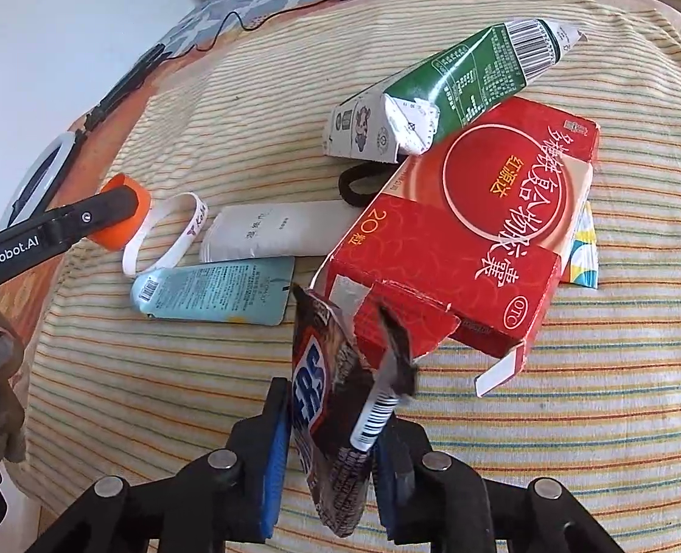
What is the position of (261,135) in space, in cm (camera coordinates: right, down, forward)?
(-5.6, -10.1, 25.1)

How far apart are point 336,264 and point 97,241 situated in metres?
0.144

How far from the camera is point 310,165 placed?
217 millimetres

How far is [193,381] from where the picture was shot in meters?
0.173

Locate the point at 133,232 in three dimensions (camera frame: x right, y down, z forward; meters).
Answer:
(-0.118, -0.026, 0.191)

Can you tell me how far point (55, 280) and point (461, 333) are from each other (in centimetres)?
35.6

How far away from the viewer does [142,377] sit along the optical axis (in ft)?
0.612

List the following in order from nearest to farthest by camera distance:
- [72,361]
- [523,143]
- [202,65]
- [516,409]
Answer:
1. [516,409]
2. [523,143]
3. [72,361]
4. [202,65]

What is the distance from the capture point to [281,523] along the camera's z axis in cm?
12.7

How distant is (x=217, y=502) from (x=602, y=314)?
0.146 meters

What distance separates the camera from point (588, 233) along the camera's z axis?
0.443 ft

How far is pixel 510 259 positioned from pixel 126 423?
209 mm

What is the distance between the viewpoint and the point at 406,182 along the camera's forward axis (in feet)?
0.481

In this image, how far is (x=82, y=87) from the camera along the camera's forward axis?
706 mm

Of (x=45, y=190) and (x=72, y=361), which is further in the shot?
(x=45, y=190)

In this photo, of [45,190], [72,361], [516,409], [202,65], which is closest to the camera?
[516,409]

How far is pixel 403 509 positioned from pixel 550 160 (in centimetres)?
14.1

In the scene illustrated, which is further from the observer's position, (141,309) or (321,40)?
(321,40)

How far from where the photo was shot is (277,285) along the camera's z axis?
18.0cm

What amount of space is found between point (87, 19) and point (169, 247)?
3.255ft

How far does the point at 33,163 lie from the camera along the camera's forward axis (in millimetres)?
559

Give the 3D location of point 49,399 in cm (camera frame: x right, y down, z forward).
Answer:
(-21.9, 9.2, 20.8)

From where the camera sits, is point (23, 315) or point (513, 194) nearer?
point (513, 194)
